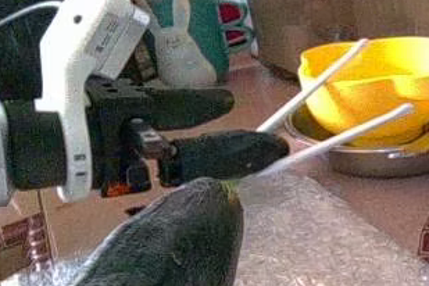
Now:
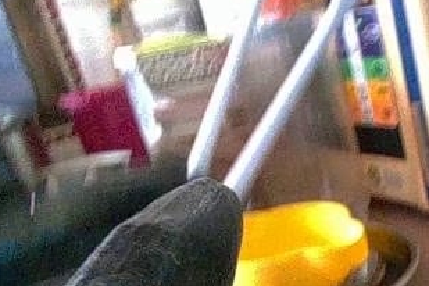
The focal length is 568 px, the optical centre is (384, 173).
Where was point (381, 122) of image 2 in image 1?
out of view
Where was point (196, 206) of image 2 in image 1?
on the gripper
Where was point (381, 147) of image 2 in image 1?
out of view
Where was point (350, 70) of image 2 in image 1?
out of view
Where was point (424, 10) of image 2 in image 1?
out of view
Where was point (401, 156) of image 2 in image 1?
out of view
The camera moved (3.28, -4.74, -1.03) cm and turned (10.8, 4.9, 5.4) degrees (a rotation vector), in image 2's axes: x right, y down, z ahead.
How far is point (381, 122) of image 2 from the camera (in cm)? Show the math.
Match in image 1: out of view, so can't triangulate
Depth by eye ~ 50.2 cm
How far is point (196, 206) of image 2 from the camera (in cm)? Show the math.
Match in image 1: it moves with the camera, so can't triangulate
Depth by eye ~ 8.8 cm
